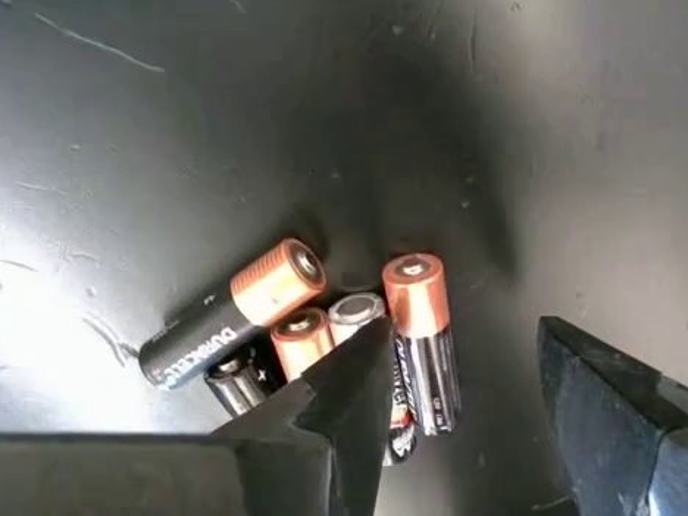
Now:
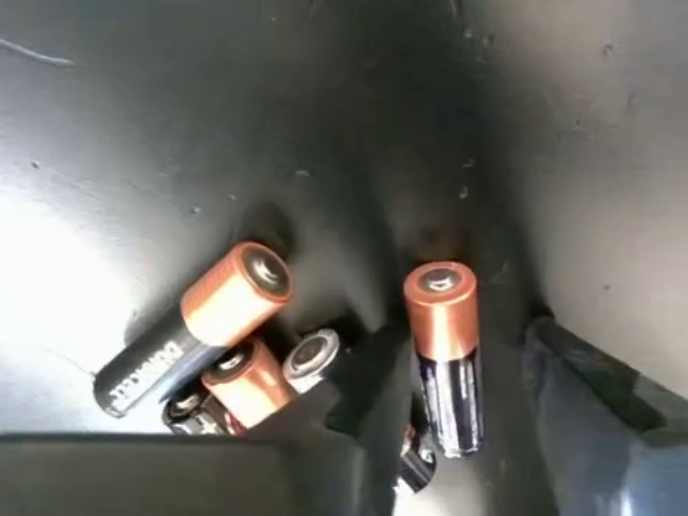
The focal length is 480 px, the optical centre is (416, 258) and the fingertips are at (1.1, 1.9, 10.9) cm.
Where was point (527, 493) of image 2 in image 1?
[499, 481]
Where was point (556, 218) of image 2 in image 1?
[537, 231]
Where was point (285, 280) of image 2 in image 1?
[319, 271]
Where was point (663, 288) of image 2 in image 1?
[624, 300]
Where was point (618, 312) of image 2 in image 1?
[589, 318]
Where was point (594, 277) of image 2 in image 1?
[568, 285]
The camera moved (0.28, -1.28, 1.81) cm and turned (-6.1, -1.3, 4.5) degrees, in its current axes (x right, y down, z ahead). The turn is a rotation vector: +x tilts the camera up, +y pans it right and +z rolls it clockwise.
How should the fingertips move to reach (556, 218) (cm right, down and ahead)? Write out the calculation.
Same point in image 1: (537, 231)
Lens distortion: small
Corrected for the turn = (537, 231) rotated by (6.1, 1.3, -4.5) degrees = (546, 169)
Shift in y = 169 − 218 = -49 px
Pixels from centre = 169 − 258 = -89 px
Depth = (focal length × move down − pixels from centre × move ahead) / shift = (480 × (-1.28) − (-89) × 1.81) / (-49) = (-614.4 − (-161.09)) / (-49) = -453.31 / (-49) = 9.3 cm
Right of the camera = (x − centre x) × depth / focal length = (556 − 416) × 9.3 / 480 = 2.7 cm
Down from the camera = (y − centre y) × depth / focal length = (218 − 258) × 9.3 / 480 = -0.8 cm
From the fingertips = (right, down, depth) − fingertips = (2.7, -0.8, 9.3) − (1.1, 1.9, 10.9) = (1.6, -2.7, -1.6) cm
Between the fingers? no
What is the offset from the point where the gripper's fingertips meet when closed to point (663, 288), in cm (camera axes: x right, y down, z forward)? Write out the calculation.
Same point in image 1: (624, 300)
Lens distortion: small
Corrected for the turn = (624, 300) rotated by (6.1, 1.3, -4.5) degrees = (637, 232)
Shift in y = 232 − 288 = -56 px
Pixels from centre = 232 − 258 = -26 px
Depth = (focal length × move down − pixels from centre × move ahead) / shift = (480 × (-1.28) − (-26) × 1.81) / (-56) = (-614.4 − (-47.06)) / (-56) = -567.34 / (-56) = 10.1 cm
Right of the camera = (x − centre x) × depth / focal length = (663 − 416) × 10.1 / 480 = 5.2 cm
Down from the camera = (y − centre y) × depth / focal length = (288 − 258) × 10.1 / 480 = 0.6 cm
From the fingertips = (right, down, depth) − fingertips = (5.2, 0.6, 10.1) − (1.1, 1.9, 10.9) = (4.1, -1.3, -0.8) cm
Between the fingers? maybe
